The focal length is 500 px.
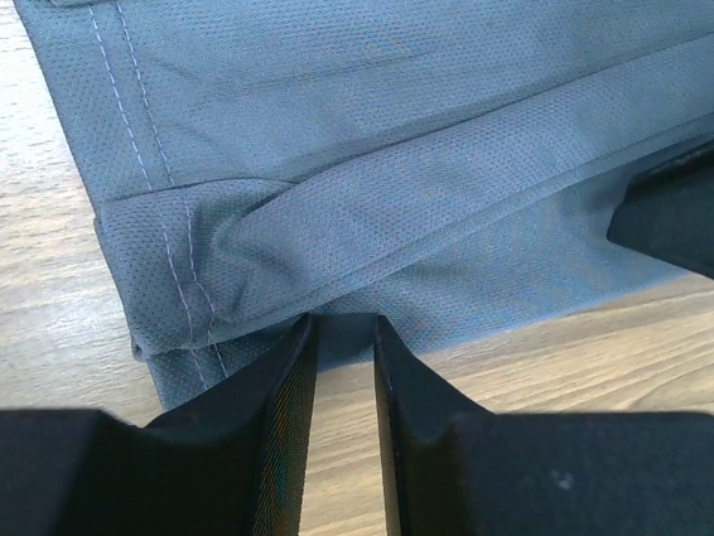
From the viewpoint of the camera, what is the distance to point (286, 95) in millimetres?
131

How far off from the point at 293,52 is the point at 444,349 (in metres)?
0.10

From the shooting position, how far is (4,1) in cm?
11.2

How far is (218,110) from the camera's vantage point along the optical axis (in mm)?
128

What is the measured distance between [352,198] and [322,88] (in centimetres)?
3.1

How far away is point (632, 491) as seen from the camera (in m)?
0.03

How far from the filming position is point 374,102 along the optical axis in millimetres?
137

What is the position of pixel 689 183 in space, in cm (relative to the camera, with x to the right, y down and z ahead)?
(8.6, -2.2, 12.5)

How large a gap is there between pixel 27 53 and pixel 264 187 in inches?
2.47

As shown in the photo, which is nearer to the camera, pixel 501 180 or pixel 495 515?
pixel 495 515

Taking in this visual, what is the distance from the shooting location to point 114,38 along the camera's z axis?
0.385 feet

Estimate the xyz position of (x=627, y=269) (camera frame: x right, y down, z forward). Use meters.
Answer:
(0.095, 0.000, 0.172)

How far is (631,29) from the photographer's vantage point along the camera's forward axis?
149mm

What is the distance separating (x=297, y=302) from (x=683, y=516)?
0.12 metres

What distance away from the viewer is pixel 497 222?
0.15 meters

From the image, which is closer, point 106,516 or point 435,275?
point 106,516

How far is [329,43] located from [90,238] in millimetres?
82

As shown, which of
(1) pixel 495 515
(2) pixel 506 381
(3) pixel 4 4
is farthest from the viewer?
(2) pixel 506 381

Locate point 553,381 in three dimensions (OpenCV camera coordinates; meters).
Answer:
(0.073, 0.042, 0.183)

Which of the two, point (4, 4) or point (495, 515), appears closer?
point (495, 515)

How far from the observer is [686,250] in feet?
0.43

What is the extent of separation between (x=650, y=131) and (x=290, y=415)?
5.49 inches

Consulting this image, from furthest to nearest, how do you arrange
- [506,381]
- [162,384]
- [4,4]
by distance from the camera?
[506,381]
[162,384]
[4,4]
